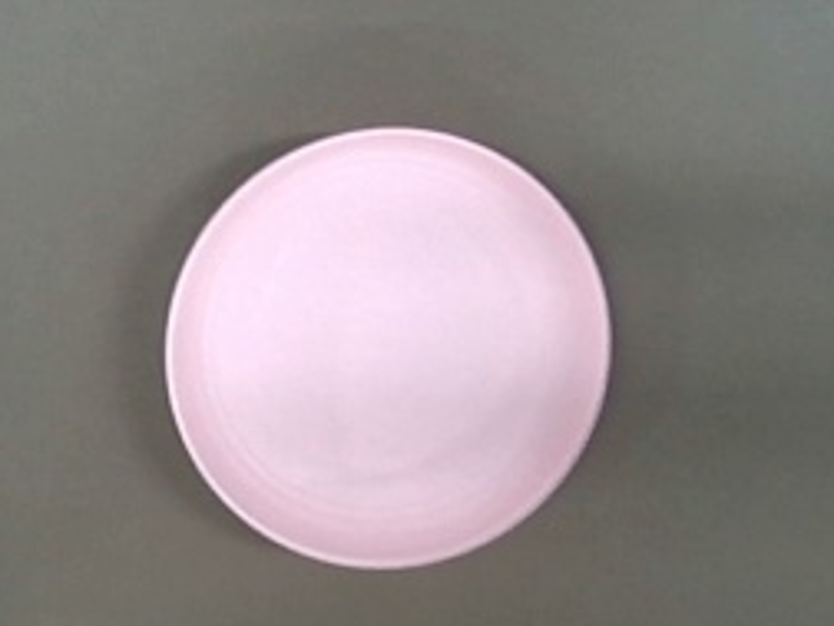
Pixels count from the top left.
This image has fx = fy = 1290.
the pink plate seen at (388,303) span across ... 197 mm.
range to the pink plate seen at (388,303) ... 585 mm.
